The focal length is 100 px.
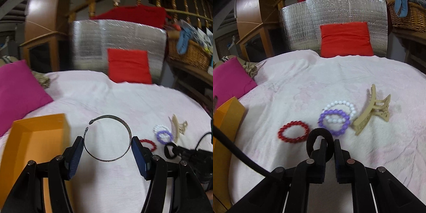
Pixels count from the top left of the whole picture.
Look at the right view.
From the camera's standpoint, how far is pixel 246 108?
30.9 cm

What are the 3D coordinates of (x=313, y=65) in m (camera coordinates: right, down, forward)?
(-0.033, -0.211, 0.488)

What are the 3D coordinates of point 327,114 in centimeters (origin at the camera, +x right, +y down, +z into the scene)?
(1.6, 1.5, 19.1)

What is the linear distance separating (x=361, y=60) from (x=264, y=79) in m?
0.581

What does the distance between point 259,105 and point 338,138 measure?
283 mm

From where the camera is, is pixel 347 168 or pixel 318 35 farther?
pixel 318 35

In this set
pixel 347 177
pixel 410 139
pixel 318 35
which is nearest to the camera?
pixel 347 177

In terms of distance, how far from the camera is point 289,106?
25.3cm

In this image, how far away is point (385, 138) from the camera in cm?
13.5

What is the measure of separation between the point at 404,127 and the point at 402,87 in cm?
16.1

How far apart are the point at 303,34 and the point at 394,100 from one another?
97.2cm

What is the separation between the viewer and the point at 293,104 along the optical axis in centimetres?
25.1

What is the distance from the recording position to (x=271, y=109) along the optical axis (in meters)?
0.266

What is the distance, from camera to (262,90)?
38.4cm

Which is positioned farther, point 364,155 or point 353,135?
point 353,135

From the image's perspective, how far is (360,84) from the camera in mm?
259

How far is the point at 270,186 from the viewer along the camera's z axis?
0.049 metres

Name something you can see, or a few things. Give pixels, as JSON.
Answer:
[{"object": "purple bead bracelet", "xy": [334, 122]}, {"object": "black hair tie", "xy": [310, 139]}, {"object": "white bead bracelet", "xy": [343, 104]}, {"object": "red bead bracelet", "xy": [293, 132]}]
